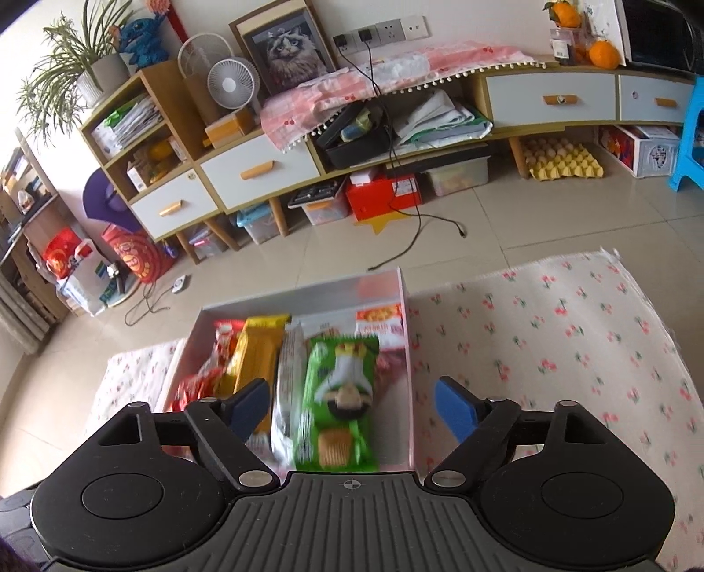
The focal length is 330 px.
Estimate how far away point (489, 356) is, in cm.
27.6
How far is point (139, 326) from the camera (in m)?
1.181
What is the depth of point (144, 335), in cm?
112.5
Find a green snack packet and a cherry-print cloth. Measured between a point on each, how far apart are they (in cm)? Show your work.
Green snack packet: at (338, 390), depth ~ 22.3 cm
Cherry-print cloth: at (539, 334), depth ~ 26.9 cm
Difference across the image ~ 18.5 cm
Depth difference = 26.9 - 22.3 = 4.6 cm
Total distance = sqrt(difference across the image**2 + depth difference**2) = sqrt(18.5**2 + 4.6**2) = 19.1 cm
